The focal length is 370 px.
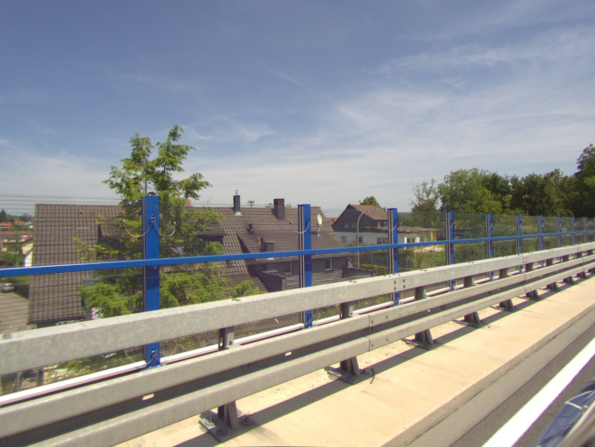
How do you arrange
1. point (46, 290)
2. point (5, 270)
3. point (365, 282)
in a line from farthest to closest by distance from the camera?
1. point (365, 282)
2. point (46, 290)
3. point (5, 270)

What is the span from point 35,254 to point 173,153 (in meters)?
15.1

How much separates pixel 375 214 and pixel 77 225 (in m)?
52.2

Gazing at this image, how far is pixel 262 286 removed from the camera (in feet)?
74.1

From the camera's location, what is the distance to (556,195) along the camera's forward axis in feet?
146

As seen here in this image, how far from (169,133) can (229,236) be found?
16.9 metres

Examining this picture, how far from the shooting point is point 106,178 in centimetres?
824

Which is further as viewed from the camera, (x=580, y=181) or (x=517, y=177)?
(x=580, y=181)

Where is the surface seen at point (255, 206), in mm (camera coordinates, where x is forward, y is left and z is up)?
(28841, 3324, 1247)

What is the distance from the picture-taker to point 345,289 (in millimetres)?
23918

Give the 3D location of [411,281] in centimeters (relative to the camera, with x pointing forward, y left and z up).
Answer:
(3924, -1189, -585)

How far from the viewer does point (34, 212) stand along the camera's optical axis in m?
20.6

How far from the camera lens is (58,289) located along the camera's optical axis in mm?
18232

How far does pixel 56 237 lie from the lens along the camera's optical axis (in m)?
20.2

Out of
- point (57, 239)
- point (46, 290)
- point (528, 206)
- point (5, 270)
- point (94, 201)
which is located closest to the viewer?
point (5, 270)

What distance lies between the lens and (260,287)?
22.3 meters

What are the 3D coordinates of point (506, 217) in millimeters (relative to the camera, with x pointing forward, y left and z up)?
(44702, -24533, 674)

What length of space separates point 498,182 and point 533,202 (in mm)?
4462

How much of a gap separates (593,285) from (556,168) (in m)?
50.0

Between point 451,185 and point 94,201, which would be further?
point 451,185

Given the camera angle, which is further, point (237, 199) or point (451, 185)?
point (451, 185)

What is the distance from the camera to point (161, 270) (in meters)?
8.35

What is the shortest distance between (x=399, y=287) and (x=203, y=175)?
115ft
